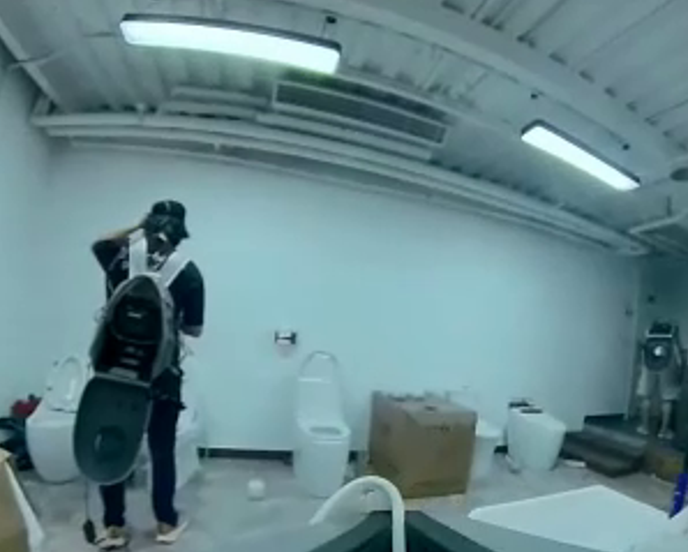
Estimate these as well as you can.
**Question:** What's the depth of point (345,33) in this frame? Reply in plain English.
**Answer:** 6.9 feet or so.

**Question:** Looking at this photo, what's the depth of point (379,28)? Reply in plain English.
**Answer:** 6.6 feet, roughly.

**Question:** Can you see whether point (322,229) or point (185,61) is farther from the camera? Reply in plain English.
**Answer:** Point (322,229).

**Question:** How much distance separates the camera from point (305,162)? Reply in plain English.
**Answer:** 10.3 feet.

